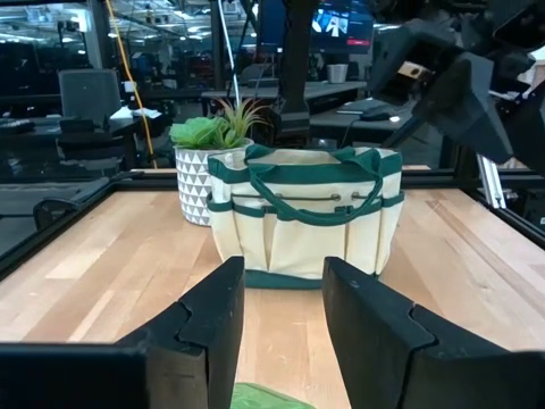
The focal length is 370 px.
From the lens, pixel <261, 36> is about 117 centimetres away.
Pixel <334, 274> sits 9 centimetres from the camera.
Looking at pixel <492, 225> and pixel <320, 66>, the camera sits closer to pixel <492, 225>.
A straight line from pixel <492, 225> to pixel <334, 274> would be 60 centimetres long.
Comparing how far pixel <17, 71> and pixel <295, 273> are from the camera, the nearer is pixel <295, 273>.
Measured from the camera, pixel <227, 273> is 9 centimetres away.
